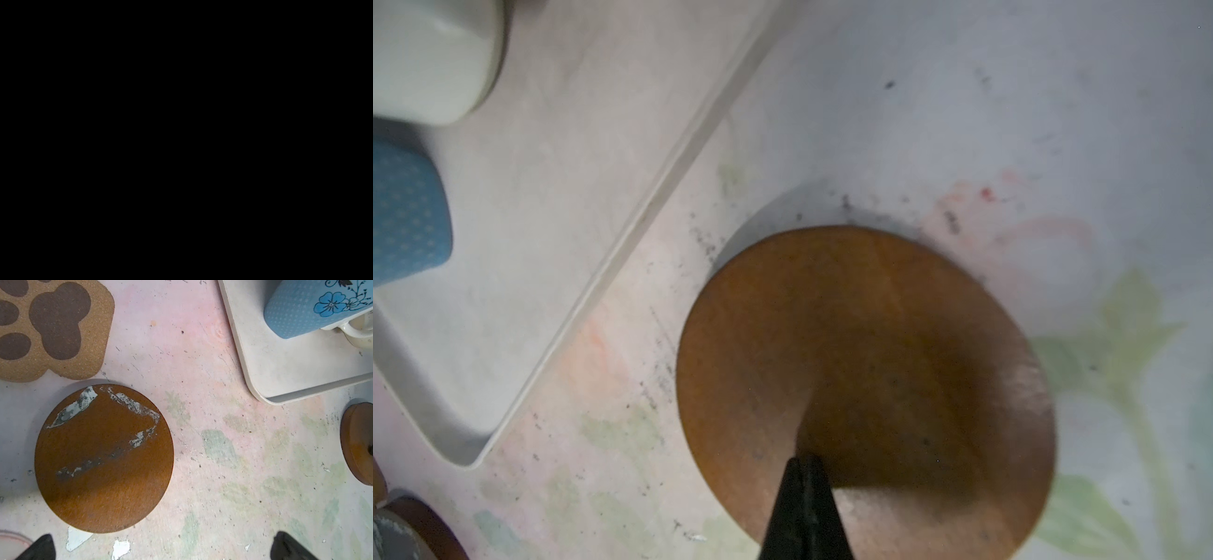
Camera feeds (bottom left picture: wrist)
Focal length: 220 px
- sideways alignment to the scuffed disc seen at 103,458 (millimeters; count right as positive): -45
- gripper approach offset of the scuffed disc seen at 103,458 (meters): 0.08
